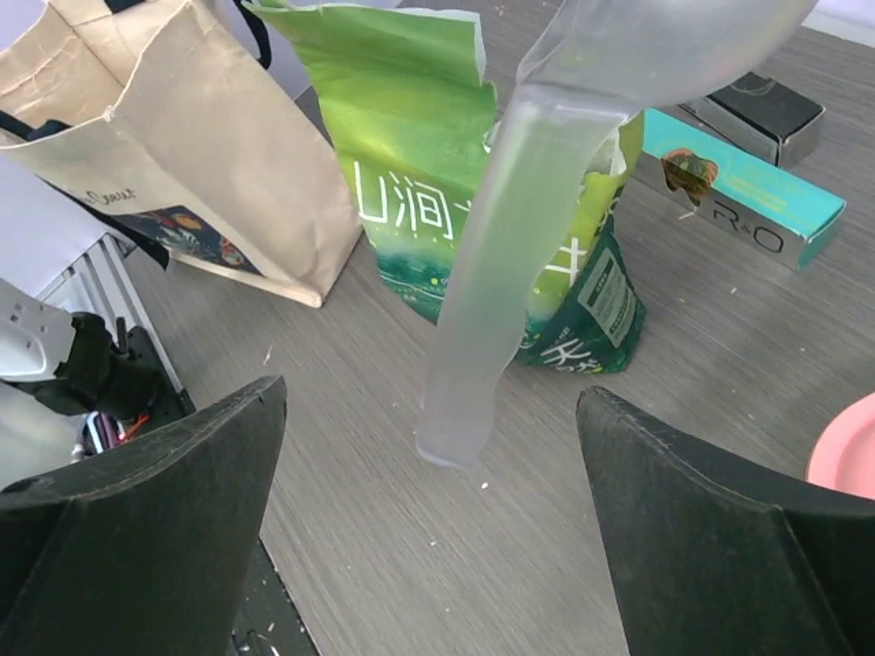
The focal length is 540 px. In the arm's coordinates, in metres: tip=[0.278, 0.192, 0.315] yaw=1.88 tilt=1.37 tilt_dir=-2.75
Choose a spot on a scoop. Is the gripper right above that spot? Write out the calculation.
Scoop: at (609, 60)
Going straight down, the gripper lands at: (436, 398)
Error right in the picture ≈ 0.058 m
Error up in the picture ≈ 0.036 m
Picture right, in the arm's axes = (cos(yaw), sin(yaw)) = (cos(1.88), sin(1.88)) = (-0.304, 0.953)
Picture up, in the arm's axes = (-sin(yaw), cos(yaw)) = (-0.953, -0.304)
Move = error right * picture right + error up * picture up = 0.058 * (-0.304, 0.953) + 0.036 * (-0.953, -0.304) = (-0.052, 0.044) m
New position = tip + move = (0.278, 0.192) + (-0.052, 0.044) = (0.226, 0.236) m
Distance to move = sqrt((-0.052)^2 + 0.044^2) = 0.068 m
Lined up (within 0.02 m)? 0.068 >= 0.02, so no
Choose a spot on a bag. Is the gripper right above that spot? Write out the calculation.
Bag: at (178, 140)
Going straight down, the gripper lands at: (436, 398)
Error right in the picture ≈ -0.255 m
Error up in the picture ≈ 0.274 m
Picture right, in the arm's axes = (cos(yaw), sin(yaw)) = (cos(1.88), sin(1.88)) = (-0.304, 0.953)
Picture up, in the arm's axes = (-sin(yaw), cos(yaw)) = (-0.953, -0.304)
Move = error right * picture right + error up * picture up = -0.255 * (-0.304, 0.953) + 0.274 * (-0.953, -0.304) = (-0.184, -0.326) m
New position = tip + move = (0.278, 0.192) + (-0.184, -0.326) = (0.094, -0.134) m
Distance to move = sqrt((-0.184)^2 + (-0.326)^2) = 0.374 m
Lined up (within 0.02 m)? 0.374 >= 0.02, so no
